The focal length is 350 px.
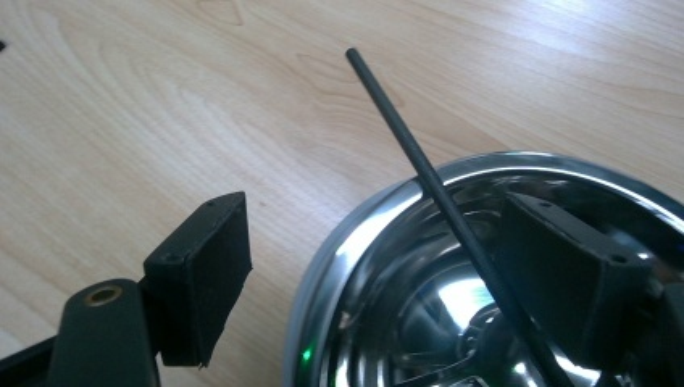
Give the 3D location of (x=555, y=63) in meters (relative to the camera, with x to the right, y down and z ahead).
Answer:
(0.113, -0.068, 0.184)

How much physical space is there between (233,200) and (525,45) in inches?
7.09

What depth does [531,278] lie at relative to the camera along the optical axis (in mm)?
82

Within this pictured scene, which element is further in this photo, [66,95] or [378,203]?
[66,95]

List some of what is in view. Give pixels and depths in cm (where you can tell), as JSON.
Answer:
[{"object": "thin black rod", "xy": [418, 162]}, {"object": "shiny steel bowl", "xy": [387, 266], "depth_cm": 11.2}]

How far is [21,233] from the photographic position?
5.86 inches

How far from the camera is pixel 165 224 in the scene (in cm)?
15.1

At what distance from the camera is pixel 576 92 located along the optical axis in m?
0.18

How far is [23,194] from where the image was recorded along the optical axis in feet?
0.51

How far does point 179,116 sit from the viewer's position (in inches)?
6.66

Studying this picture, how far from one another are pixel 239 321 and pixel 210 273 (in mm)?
74

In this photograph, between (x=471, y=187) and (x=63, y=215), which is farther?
(x=63, y=215)

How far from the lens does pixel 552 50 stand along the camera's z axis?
0.19 metres

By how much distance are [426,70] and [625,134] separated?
10.1 cm

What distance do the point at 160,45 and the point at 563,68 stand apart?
213mm

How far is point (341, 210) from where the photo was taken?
0.505 ft

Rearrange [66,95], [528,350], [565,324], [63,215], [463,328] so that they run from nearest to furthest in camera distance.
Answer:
[565,324], [528,350], [463,328], [63,215], [66,95]

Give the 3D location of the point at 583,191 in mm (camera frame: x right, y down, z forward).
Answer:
(76, -1, 109)
